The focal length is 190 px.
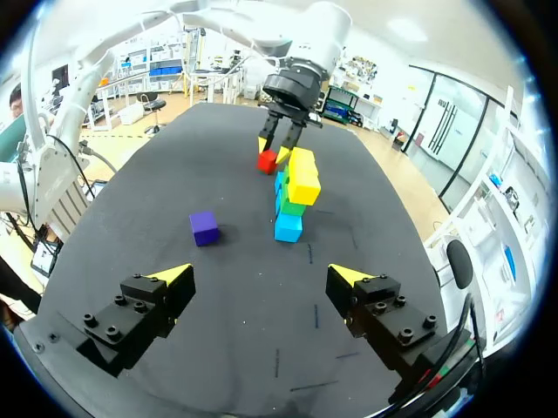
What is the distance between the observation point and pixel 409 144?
3174mm

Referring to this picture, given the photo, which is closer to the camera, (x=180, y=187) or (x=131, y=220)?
(x=131, y=220)

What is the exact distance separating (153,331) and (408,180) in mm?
3283

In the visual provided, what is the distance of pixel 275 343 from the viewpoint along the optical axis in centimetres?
15.2

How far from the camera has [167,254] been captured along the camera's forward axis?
20.2 cm

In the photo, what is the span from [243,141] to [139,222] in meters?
0.311

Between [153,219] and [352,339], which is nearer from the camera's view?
[352,339]

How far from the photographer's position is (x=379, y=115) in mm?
3685

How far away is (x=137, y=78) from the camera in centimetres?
284.4

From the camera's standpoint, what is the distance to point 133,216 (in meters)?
0.227

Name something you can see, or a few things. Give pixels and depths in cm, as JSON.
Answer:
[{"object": "purple cube", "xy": [205, 226], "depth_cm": 20.9}]

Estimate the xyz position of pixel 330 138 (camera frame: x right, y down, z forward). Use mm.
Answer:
(215, -224, 580)

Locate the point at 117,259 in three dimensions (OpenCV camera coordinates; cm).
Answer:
(-19.7, 7.4, 17.4)

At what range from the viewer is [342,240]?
27.0cm

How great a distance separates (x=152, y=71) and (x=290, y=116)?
15.487 feet

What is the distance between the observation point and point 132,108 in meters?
2.012

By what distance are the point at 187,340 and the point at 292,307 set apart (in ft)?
0.399

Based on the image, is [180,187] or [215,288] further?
[180,187]
